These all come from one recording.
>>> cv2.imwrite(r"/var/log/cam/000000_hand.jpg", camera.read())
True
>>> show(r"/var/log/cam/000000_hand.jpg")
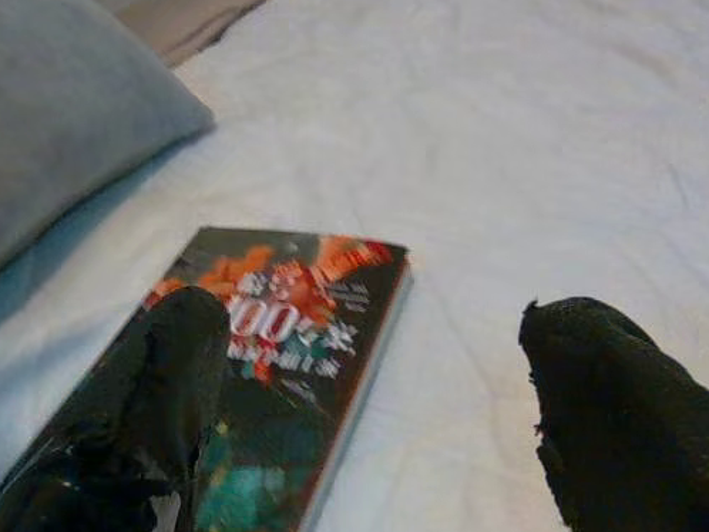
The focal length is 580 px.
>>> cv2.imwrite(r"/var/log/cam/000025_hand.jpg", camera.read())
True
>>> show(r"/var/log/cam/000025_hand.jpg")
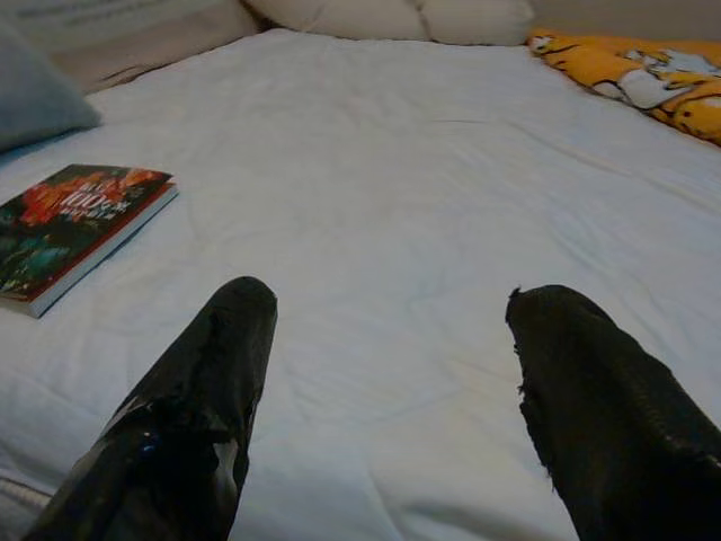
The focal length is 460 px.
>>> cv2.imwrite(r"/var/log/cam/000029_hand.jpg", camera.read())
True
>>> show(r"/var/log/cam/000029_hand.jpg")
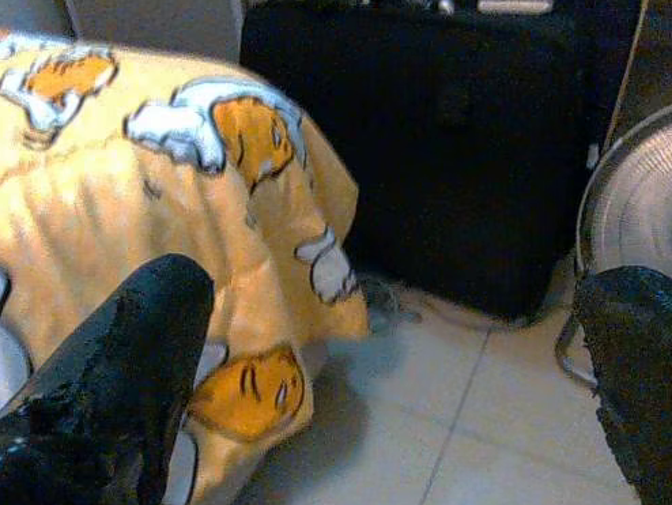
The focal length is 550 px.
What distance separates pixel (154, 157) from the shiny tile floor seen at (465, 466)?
Just about 700 mm.
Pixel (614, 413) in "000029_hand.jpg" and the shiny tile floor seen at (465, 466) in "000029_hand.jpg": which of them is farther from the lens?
The shiny tile floor seen at (465, 466) in "000029_hand.jpg" lies farther out.
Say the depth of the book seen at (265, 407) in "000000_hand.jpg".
About 260 mm from the camera.
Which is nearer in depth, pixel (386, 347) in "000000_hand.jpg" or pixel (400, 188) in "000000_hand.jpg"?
Pixel (386, 347) in "000000_hand.jpg" is in front.
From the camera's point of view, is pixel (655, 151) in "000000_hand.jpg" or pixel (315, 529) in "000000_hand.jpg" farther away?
Pixel (655, 151) in "000000_hand.jpg" is deeper.
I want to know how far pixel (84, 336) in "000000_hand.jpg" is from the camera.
The camera is 320 mm from pixel (84, 336) in "000000_hand.jpg".
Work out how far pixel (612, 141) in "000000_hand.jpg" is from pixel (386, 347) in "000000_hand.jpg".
That's roughly 238 mm.
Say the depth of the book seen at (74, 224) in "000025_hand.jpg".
Roughly 429 mm from the viewpoint.
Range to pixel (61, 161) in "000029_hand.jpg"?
The depth is 526 mm.
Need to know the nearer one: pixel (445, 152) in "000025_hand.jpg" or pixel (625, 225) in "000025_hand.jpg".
The nearer one is pixel (625, 225) in "000025_hand.jpg".
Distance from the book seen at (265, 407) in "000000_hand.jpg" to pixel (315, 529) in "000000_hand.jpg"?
Just about 59 mm.
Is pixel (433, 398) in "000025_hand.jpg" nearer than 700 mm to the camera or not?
yes
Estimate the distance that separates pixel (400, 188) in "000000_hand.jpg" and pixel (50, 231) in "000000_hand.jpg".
Close to 250 mm.
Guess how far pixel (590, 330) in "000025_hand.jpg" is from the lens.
77 mm from the camera.
